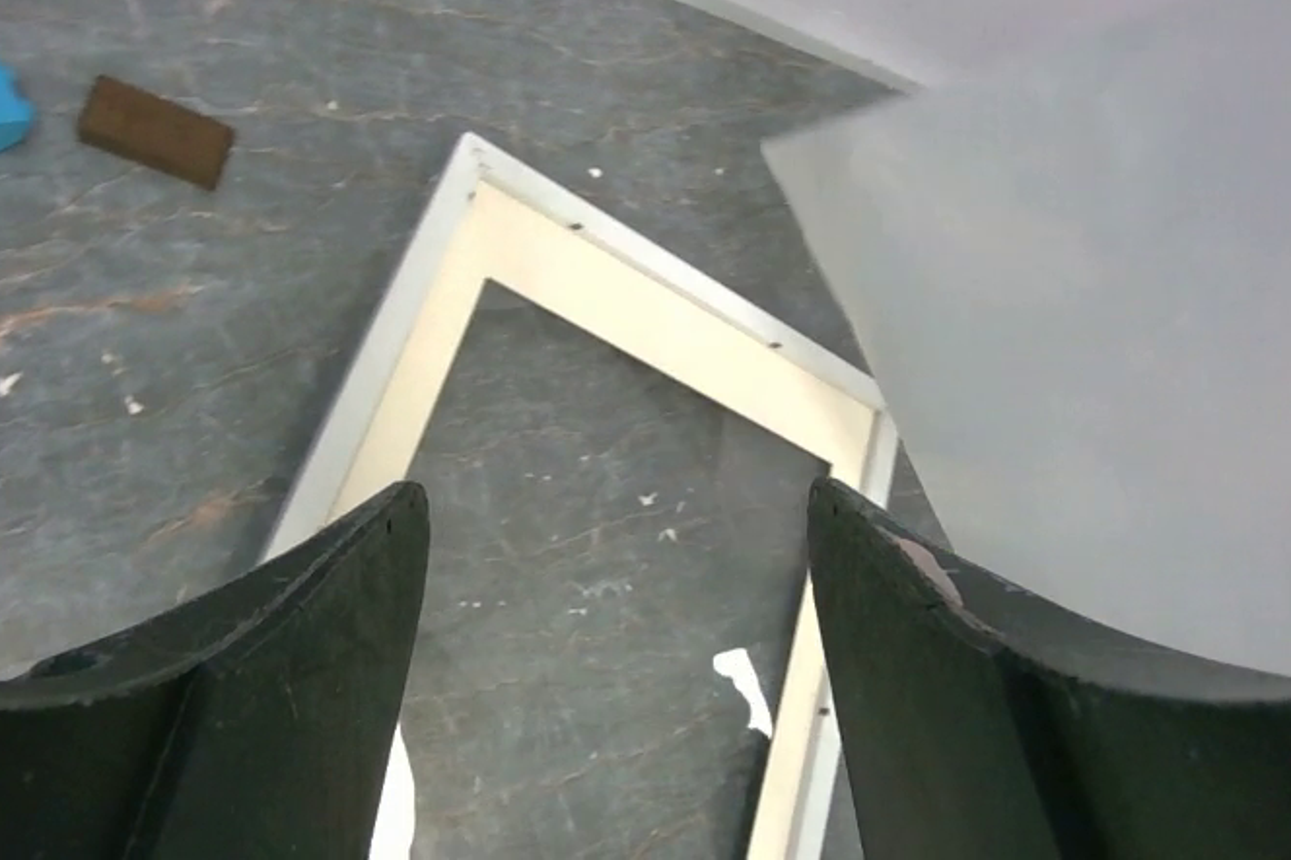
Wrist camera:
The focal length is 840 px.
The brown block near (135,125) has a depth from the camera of thirty-eight centimetres.
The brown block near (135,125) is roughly three centimetres across.
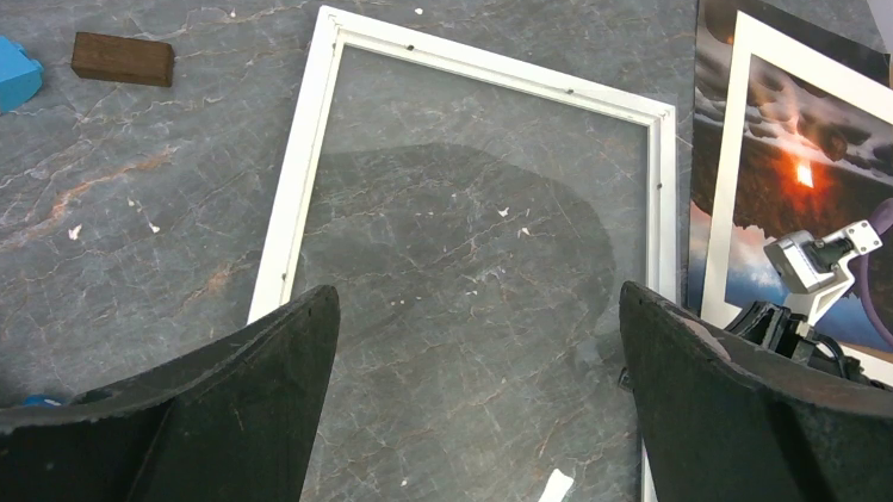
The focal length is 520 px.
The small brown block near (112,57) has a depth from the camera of thirty-seven centimetres.
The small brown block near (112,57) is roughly three centimetres across.
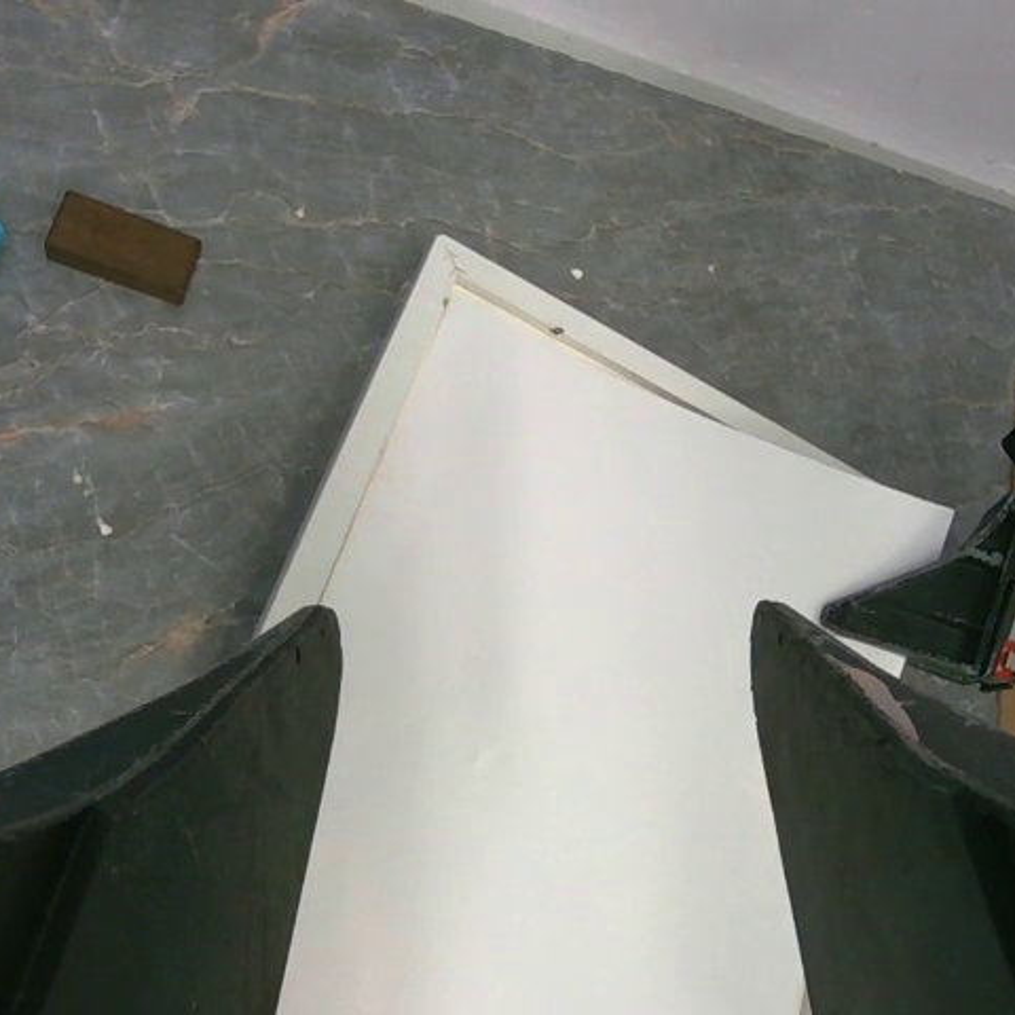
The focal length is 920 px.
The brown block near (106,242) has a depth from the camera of forty-one centimetres.
